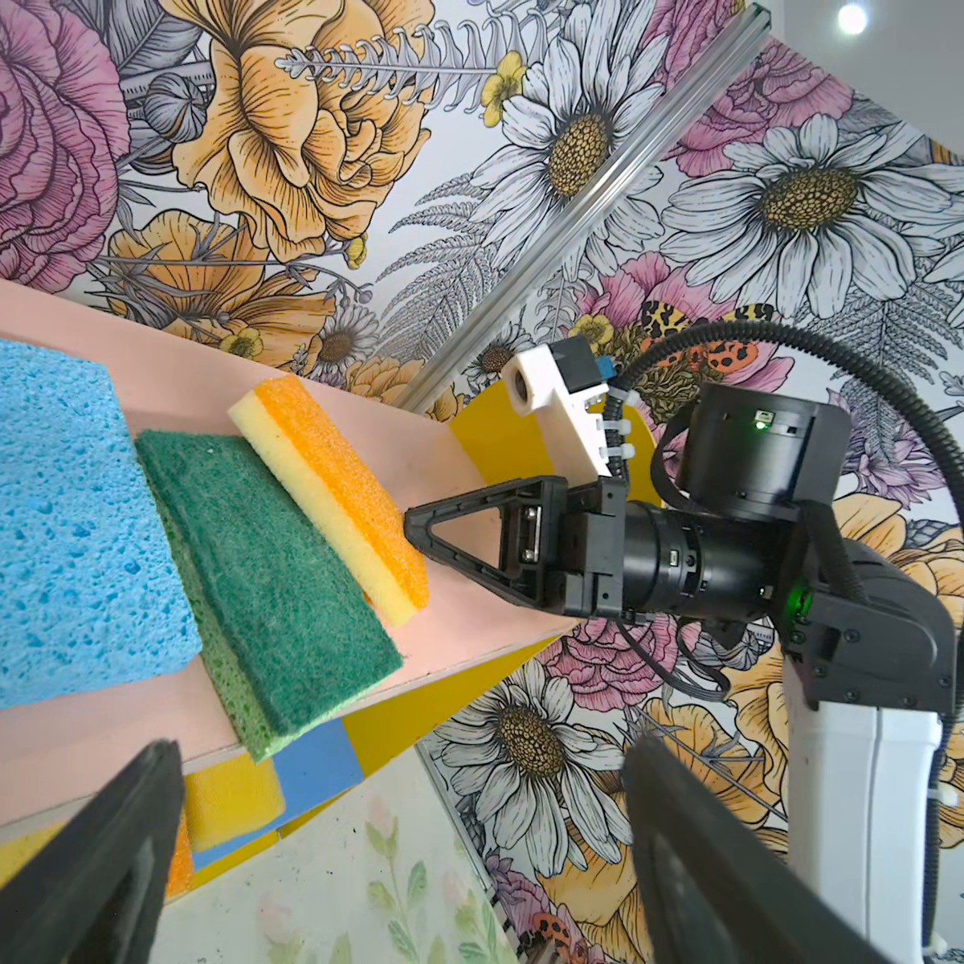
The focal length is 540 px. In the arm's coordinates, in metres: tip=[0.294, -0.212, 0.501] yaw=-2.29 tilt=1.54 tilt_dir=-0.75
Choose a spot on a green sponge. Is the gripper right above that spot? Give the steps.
Green sponge: pixel (300, 651)
Where the gripper would land: (184, 943)
Gap right in the image ≈ 0.009 m
Gap up in the image ≈ 0.077 m
Image right, in the arm's axes = (cos(yaw), sin(yaw)) = (cos(-2.29), sin(-2.29)) = (-0.659, -0.752)
Image up, in the arm's axes = (-sin(yaw), cos(yaw)) = (0.752, -0.659)
Move = gap right × image right + gap up × image up = 0.009 × (-0.659, -0.752) + 0.077 × (0.752, -0.659) = (0.052, -0.058) m
Goal = tip + move = (0.294, -0.212) + (0.052, -0.058) = (0.346, -0.270) m
Length of the move = √(0.052² + (-0.058)²) = 0.078 m
Lined up (within 0.02 m)? 0.078 ≥ 0.02, so no
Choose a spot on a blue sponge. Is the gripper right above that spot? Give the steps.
Blue sponge: pixel (21, 594)
Where the gripper would land: (184, 943)
Gap right in the image ≈ -0.070 m
Gap up in the image ≈ 0.053 m
Image right, in the arm's axes = (cos(yaw), sin(yaw)) = (cos(-2.29), sin(-2.29)) = (-0.659, -0.752)
Image up, in the arm's axes = (-sin(yaw), cos(yaw)) = (0.752, -0.659)
Move = gap right × image right + gap up × image up = -0.070 × (-0.659, -0.752) + 0.053 × (0.752, -0.659) = (0.086, 0.018) m
Goal = tip + move = (0.294, -0.212) + (0.086, 0.018) = (0.380, -0.194) m
Length of the move = √(0.086² + 0.018²) = 0.088 m
Lined up (within 0.02 m)? 0.088 ≥ 0.02, so no
